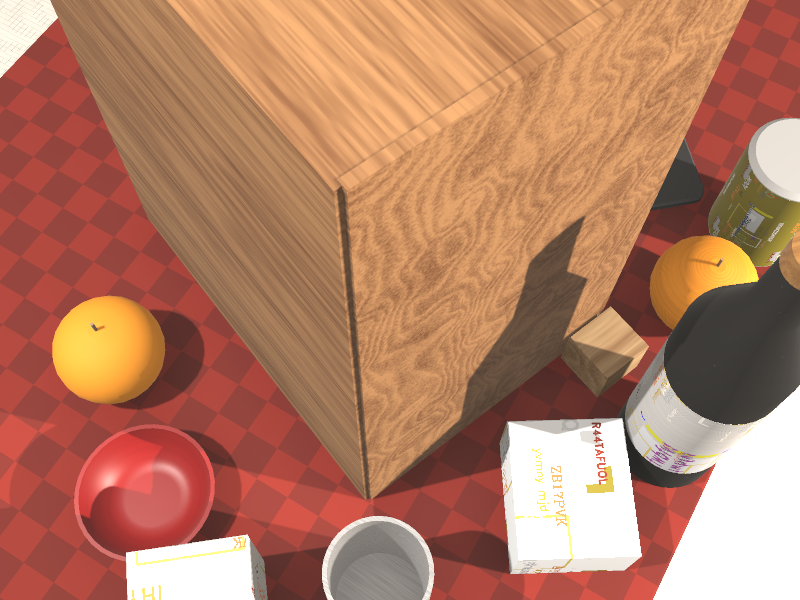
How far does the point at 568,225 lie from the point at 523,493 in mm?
223

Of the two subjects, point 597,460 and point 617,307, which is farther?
point 617,307

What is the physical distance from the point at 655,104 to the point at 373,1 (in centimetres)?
16.7

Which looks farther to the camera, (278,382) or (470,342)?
(278,382)

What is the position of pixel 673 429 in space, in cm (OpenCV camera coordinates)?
(17.5, 8.3, 62.5)

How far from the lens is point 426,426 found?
2.150ft

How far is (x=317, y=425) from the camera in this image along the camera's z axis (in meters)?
0.695

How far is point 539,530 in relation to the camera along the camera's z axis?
2.142ft

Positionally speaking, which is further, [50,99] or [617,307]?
[50,99]

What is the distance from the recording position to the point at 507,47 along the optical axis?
354 millimetres

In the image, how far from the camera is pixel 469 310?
1.706 ft

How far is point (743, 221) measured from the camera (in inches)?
29.71

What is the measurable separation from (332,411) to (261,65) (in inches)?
11.61

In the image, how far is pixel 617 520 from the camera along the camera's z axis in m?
0.656

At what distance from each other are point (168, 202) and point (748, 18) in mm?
578

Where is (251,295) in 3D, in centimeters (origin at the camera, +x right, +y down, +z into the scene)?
(-9.1, -0.3, 60.0)

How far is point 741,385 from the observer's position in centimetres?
54.4
